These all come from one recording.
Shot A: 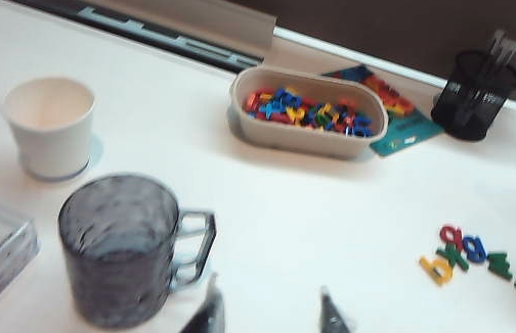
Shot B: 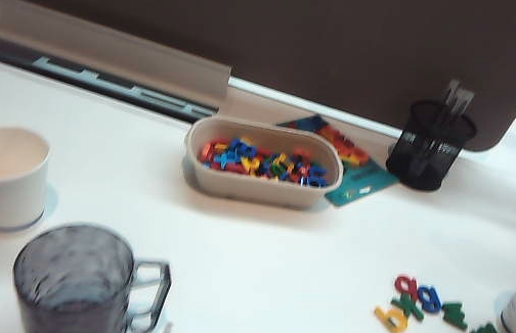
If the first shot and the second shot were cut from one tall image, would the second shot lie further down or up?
Up
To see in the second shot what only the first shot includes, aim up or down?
Down
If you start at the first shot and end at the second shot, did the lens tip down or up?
Up
